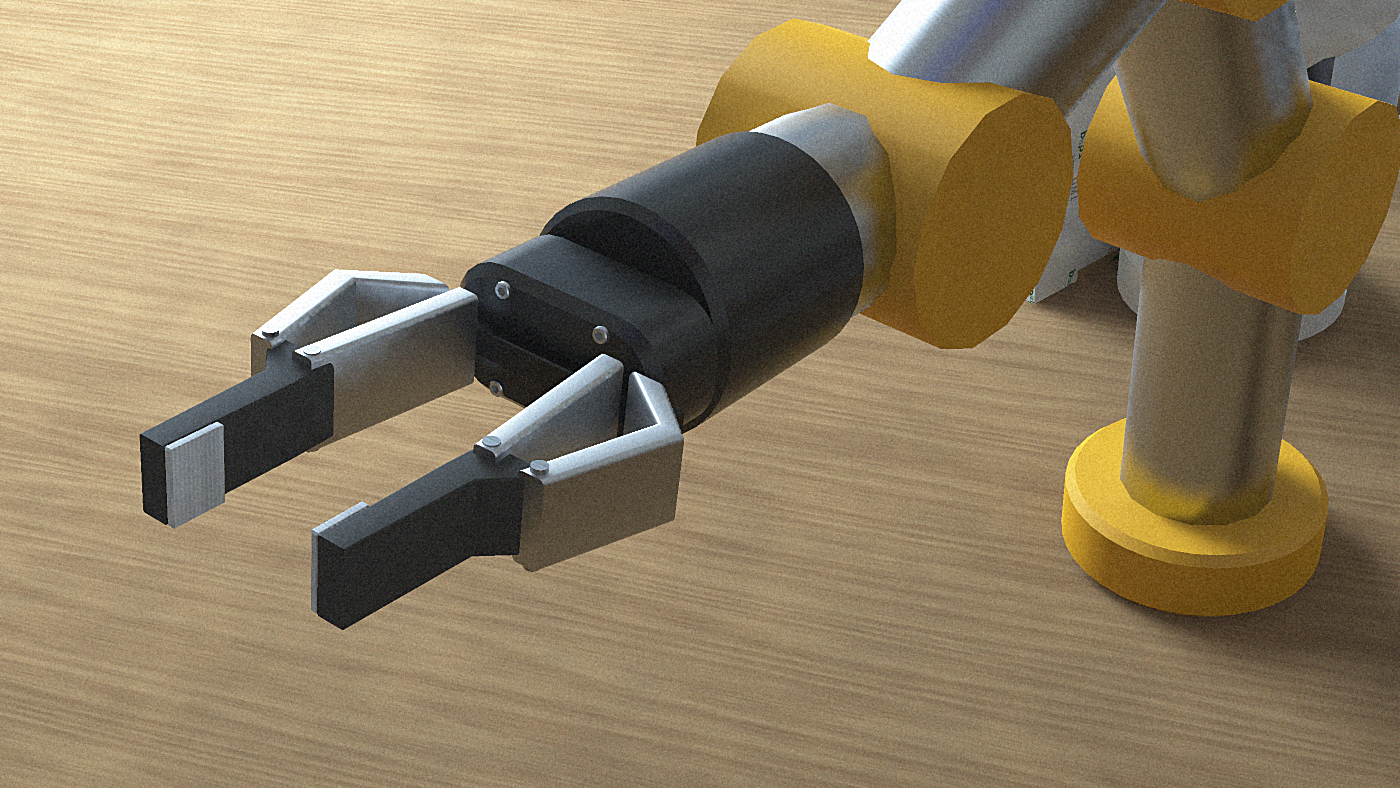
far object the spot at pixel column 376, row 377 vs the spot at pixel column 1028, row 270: The spot at pixel column 1028, row 270
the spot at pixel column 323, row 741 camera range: 79.3 centimetres
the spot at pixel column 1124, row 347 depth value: 101.3 centimetres
